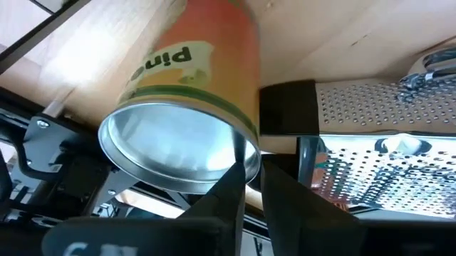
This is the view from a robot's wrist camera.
- Which way is the orange can near [192, 92] from the fingertips, left or right, and how far?
[a] right 2.4 centimeters
[b] left 2.4 centimeters
- [b]
- How far is the orange can near [192, 92] displaced vertically from the end effector's aim, in the end effector frame?
[a] up 3.9 centimeters
[b] down 3.9 centimeters
- [a]
